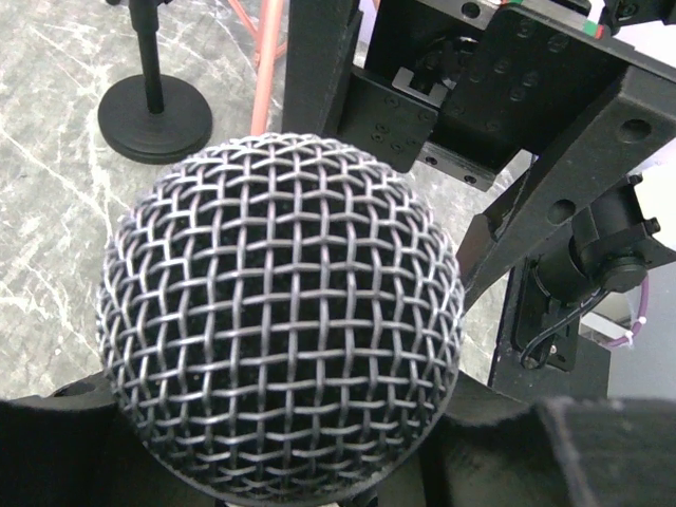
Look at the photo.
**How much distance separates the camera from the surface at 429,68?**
0.167 m

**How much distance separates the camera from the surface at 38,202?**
0.409 m

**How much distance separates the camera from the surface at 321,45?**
0.144 m

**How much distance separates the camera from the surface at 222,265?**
0.062 m

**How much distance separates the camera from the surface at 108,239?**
0.412 m

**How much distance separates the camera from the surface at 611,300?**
0.531 m

